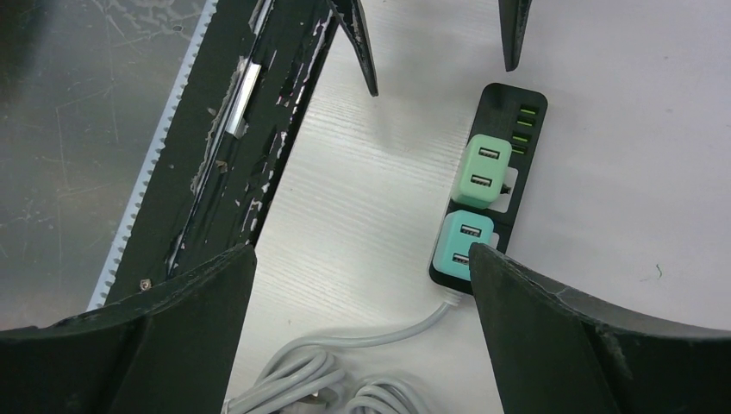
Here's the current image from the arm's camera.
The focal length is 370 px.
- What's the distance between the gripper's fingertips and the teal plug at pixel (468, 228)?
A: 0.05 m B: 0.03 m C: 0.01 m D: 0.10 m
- D
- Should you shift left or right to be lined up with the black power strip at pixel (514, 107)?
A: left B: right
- B
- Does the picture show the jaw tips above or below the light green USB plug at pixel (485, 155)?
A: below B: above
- A
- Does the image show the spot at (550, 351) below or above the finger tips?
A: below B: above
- A
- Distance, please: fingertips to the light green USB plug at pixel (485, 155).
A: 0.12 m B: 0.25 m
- A
